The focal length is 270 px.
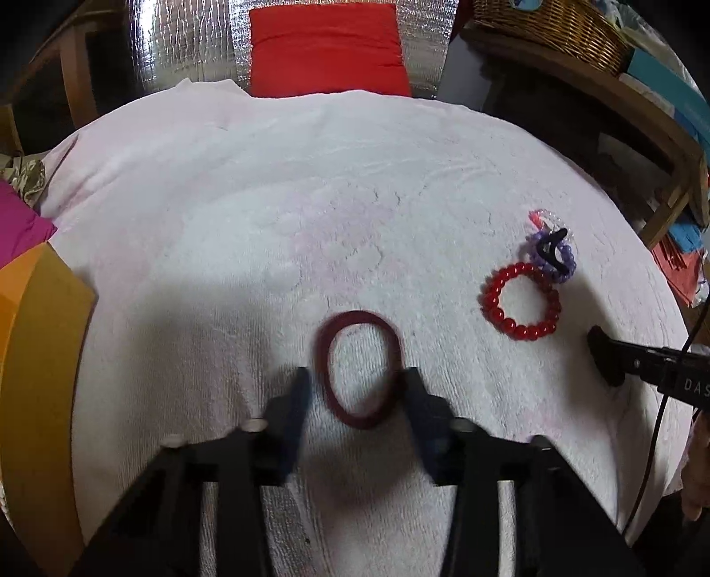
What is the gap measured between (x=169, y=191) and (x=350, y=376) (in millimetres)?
248

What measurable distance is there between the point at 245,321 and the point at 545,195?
34.4cm

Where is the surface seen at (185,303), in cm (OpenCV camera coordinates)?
(-10.1, 0.0, 14.1)

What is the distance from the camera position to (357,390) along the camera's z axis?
0.122 meters

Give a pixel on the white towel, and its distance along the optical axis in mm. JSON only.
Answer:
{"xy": [311, 222], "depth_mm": 179}

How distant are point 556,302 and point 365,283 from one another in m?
0.135

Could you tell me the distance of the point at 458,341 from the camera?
138 mm

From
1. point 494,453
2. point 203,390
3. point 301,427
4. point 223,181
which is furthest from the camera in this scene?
point 223,181

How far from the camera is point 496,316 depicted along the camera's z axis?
5.59 inches

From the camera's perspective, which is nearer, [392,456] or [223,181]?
[392,456]

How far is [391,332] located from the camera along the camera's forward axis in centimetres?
13.9

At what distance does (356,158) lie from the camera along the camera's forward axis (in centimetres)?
23.5

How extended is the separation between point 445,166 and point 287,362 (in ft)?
0.793

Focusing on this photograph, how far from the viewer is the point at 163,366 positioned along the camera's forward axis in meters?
0.120

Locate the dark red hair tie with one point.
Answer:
[358, 369]

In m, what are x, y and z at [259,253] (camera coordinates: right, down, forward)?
(-0.060, -0.032, 0.163)

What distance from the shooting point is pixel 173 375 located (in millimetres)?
118

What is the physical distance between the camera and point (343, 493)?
0.314 ft

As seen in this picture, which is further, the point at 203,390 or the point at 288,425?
the point at 203,390
